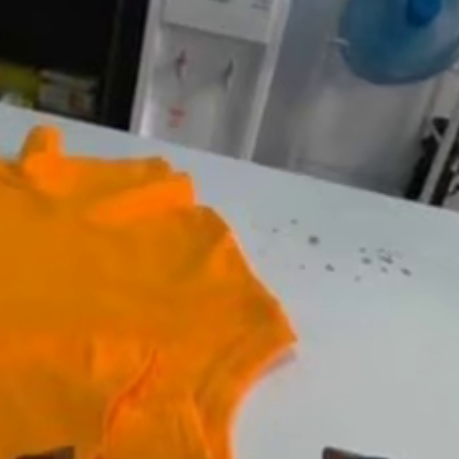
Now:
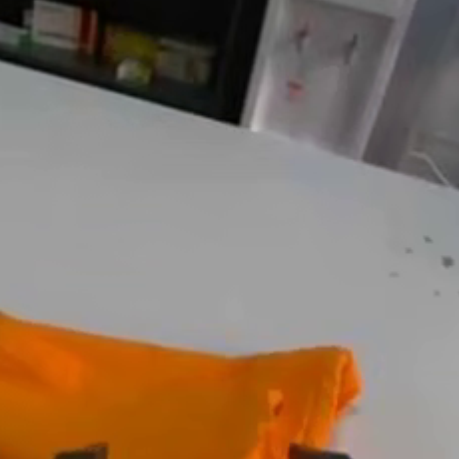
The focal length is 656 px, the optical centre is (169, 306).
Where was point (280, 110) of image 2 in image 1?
[165, 134]
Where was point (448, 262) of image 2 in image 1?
[314, 241]
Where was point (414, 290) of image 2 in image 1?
[281, 265]
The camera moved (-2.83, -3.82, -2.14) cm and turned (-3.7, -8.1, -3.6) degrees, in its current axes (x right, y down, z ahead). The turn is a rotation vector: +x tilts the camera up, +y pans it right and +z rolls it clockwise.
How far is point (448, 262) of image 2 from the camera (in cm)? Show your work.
Same point in image 1: (314, 241)
Lens distortion: small
Corrected for the turn = (314, 241) rotated by (3.7, 8.1, 3.6) degrees = (422, 207)
Disparity in y = 207 − 262 = -55 px
Pixels from centre = 207 − 306 = -99 px
Depth = (focal length × move down − pixels from centre × move ahead) / disparity = (656 × (-3.82) − (-99) × (-2.14)) / (-55) = (-2505.92 − 211.86) / (-55) = -2717.78 / (-55) = 49.4 cm
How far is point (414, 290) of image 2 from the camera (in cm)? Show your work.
Same point in image 1: (281, 265)
Lens distortion: small
Corrected for the turn = (281, 265) rotated by (3.7, 8.1, 3.6) degrees = (384, 230)
Disparity in y = 230 − 290 = -60 px
Pixels from centre = 230 − 306 = -76 px
Depth = (focal length × move down − pixels from centre × move ahead) / disparity = (656 × (-3.82) − (-76) × (-2.14)) / (-60) = (-2505.92 − 162.64) / (-60) = -2668.56 / (-60) = 44.5 cm
